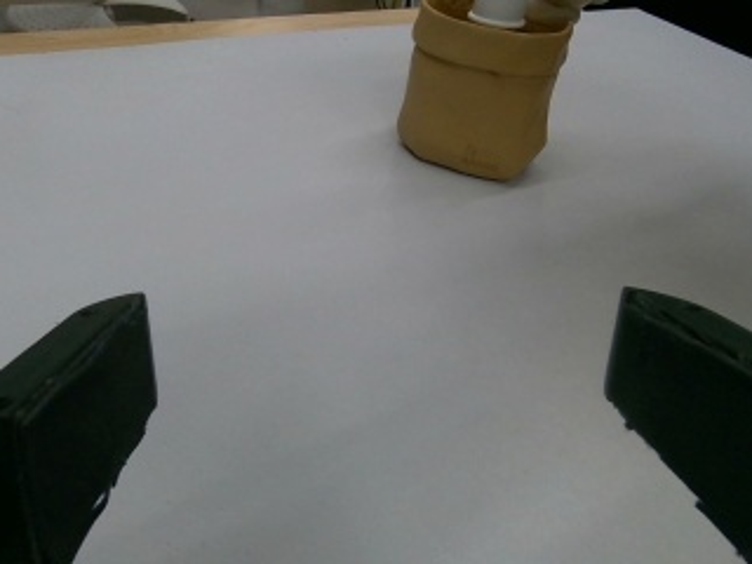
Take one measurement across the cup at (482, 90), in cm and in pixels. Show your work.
Physical span: about 7.1 cm
Opposite edges: (410, 76), (548, 104)
Span in pixels = sqrt((548 - 410)^2 + (104 - 76)^2) = 141 px
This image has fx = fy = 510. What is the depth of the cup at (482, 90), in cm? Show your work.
Depth = focal length * physical span / span in pixels = 510 * 7.1 / 141 = 25.7 cm
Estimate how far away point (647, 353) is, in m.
0.081
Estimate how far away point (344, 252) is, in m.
0.229
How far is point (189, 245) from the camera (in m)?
0.222
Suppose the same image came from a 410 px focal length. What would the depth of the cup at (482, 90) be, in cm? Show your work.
Depth = focal length * physical span / span in pixels = 410 * 7.1 / 141 = 20.6 cm
